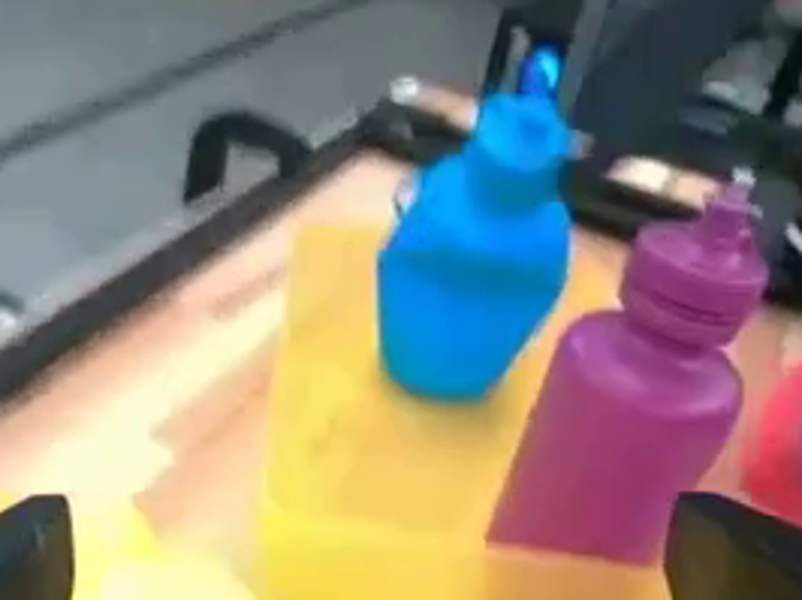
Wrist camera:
Prompt: How long do you think the purple bottle at pixel (x=637, y=408) is in m? Roughly is fine. Return JSON.
Response: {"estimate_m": 0.15}

Prompt: Give me the depth of the blue bottle at pixel (x=477, y=248). (Unit: m) Roughly is fine. Return JSON.
Response: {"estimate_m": 0.48}

Prompt: From this vantage point, how far off is the purple bottle at pixel (x=637, y=408) in m? Roughly is fine. Return JSON.
Response: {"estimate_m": 0.35}

Prompt: how wide is the purple bottle at pixel (x=637, y=408), more than 0.03 metres? Return JSON.
Response: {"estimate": true}

Prompt: What is the true 3D distance from the blue bottle at pixel (x=477, y=248) to the purple bottle at pixel (x=637, y=408) in m? Roughly is fine. Return JSON.
Response: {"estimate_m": 0.15}

